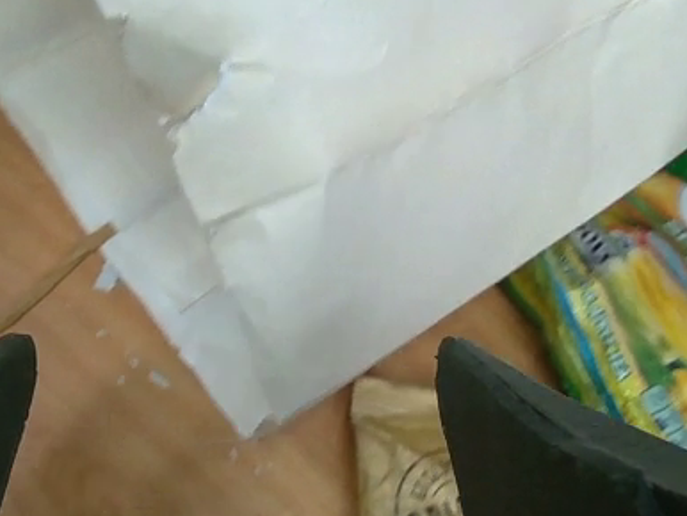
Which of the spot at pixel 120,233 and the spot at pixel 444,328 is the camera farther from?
spot at pixel 444,328
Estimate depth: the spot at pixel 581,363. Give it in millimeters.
275
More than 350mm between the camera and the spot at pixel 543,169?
No.
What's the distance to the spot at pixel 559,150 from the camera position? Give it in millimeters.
216
